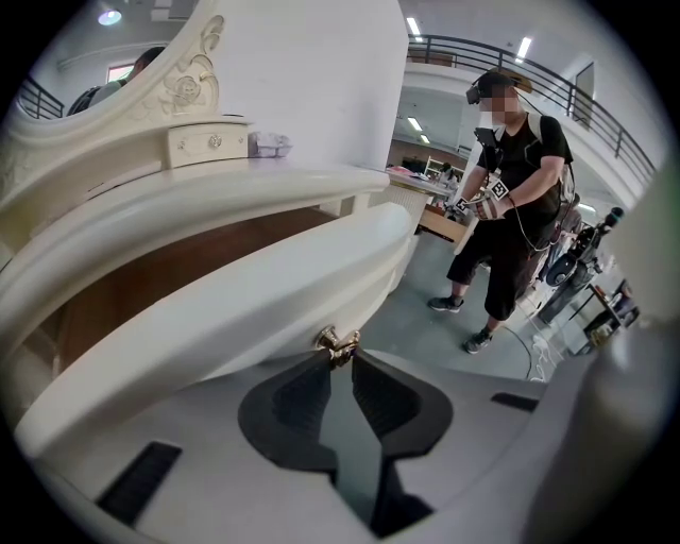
### The spot at (352, 157) closer than the spot at (425, 269)? True or false?
True

### dist the spot at (423, 261) to the spot at (476, 278)?
Roughly 76 cm

### delta depth the spot at (476, 278) vs the spot at (465, 232)?
Roughly 90 cm

### nearer the camera? the spot at (485, 279) or the spot at (312, 130)
The spot at (312, 130)

### Compute the depth of the spot at (423, 261) in camera coordinates.
Roughly 159 cm

### Tell me how far it is between the spot at (465, 232) and the spot at (352, 157).
Roughly 76 cm

